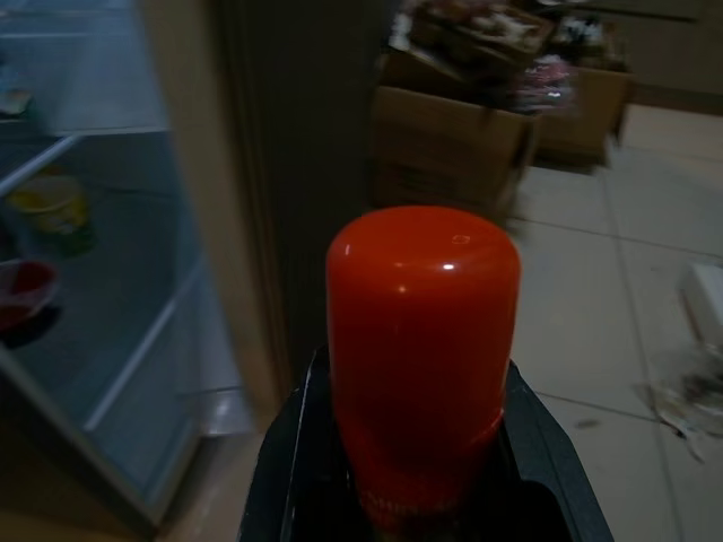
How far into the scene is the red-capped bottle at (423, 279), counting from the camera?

5.7 cm

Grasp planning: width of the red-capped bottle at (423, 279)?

2.5 cm

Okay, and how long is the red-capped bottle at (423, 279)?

4.6 cm

